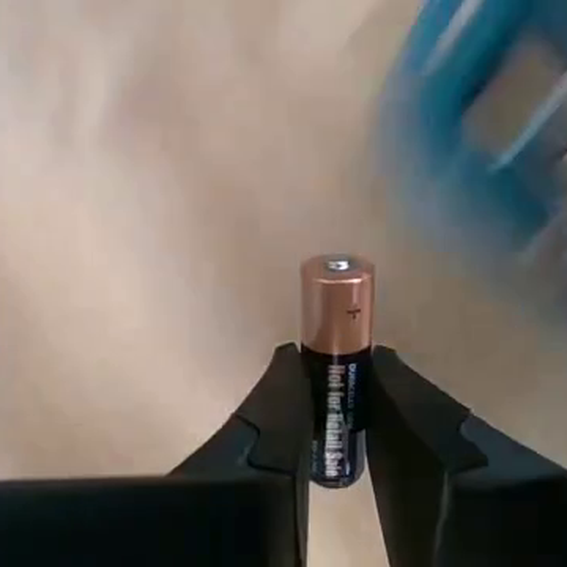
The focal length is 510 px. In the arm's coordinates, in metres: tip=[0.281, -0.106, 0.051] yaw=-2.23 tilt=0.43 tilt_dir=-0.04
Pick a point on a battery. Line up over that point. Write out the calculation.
Battery: at (339, 274)
Spot straight below the gripper: (374, 340)
Offset right in the image ≈ 0.003 m
Offset up in the image ≈ 0.021 m
Image right, in the arm's axes = (cos(yaw), sin(yaw)) = (cos(-2.23), sin(-2.23)) = (-0.612, -0.790)
Image up, in the arm's axes = (-sin(yaw), cos(yaw)) = (0.790, -0.612)
Move = offset right × image right + offset up × image up = 0.003 × (-0.612, -0.790) + 0.021 × (0.790, -0.612) = (0.015, -0.015) m
Target = tip + move = (0.281, -0.106) + (0.015, -0.015) = (0.296, -0.121) m
Distance to move = √(0.015² + (-0.015)²) = 0.021 m
Already lined up (within 0.02 m)? 0.021 ≥ 0.02, so no
